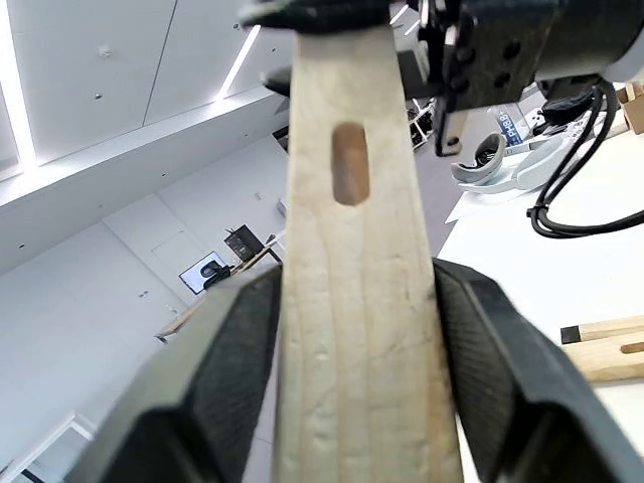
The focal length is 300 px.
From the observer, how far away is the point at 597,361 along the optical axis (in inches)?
11.85

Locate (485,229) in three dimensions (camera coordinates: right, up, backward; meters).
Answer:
(0.349, 0.063, -0.704)

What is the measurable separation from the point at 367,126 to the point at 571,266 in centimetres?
49.6

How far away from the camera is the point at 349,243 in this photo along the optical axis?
0.088 metres

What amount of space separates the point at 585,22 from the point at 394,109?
0.354 feet

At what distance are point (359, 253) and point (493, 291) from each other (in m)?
0.035

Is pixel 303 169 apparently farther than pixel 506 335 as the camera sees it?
Yes

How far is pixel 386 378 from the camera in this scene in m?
0.075

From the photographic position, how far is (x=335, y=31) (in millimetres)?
117

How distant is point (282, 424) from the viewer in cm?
7.2

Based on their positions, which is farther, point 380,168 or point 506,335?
point 380,168

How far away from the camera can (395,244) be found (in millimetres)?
86

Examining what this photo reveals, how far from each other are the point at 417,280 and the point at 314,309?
0.029 m

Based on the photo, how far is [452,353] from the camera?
0.246 ft

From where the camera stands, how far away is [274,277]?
8.6 cm

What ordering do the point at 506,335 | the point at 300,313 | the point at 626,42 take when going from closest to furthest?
the point at 506,335, the point at 300,313, the point at 626,42

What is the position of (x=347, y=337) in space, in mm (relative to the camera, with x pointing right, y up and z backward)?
(4, -21, -79)

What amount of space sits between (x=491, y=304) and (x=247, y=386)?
57mm

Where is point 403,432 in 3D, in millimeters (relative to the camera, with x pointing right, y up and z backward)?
(16, -40, -70)

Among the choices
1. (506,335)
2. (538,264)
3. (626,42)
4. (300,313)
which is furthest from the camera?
(538,264)

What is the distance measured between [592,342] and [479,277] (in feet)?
1.158

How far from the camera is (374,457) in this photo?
70 mm

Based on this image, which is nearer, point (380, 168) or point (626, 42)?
point (380, 168)
